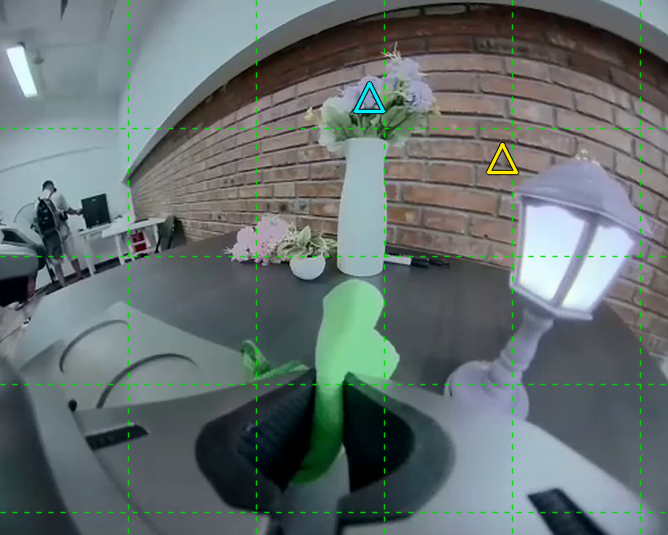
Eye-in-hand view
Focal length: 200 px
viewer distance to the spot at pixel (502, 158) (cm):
35.1
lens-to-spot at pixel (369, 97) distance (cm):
22.8
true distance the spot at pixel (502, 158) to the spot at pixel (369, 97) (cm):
35.8
